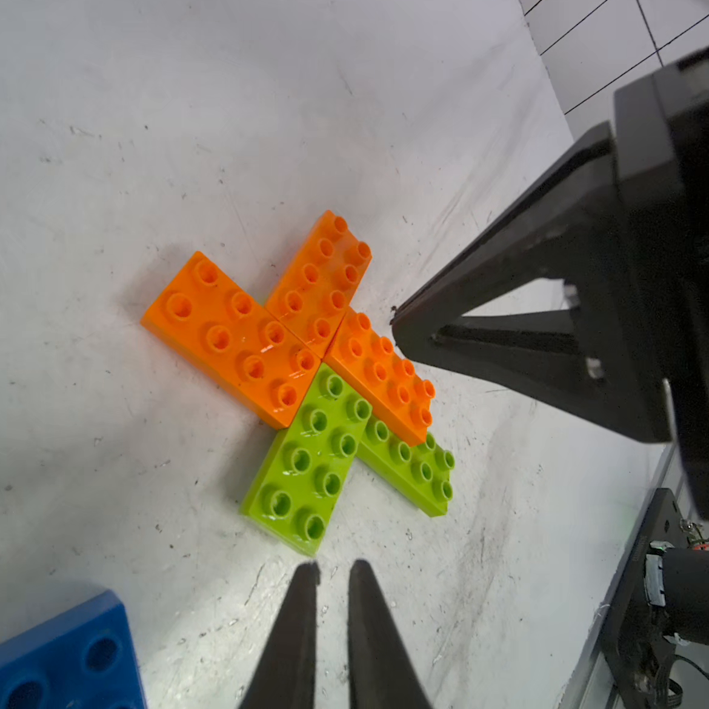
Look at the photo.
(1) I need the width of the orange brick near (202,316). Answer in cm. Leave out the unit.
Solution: 3.1
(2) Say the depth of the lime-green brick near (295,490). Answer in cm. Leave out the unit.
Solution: 14.8
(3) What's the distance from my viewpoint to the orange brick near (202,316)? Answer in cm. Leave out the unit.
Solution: 14.1
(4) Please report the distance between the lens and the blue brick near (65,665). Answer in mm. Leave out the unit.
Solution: 101
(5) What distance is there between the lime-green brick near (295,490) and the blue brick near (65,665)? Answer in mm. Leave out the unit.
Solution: 77
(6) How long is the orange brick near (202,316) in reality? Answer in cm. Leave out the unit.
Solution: 6.0
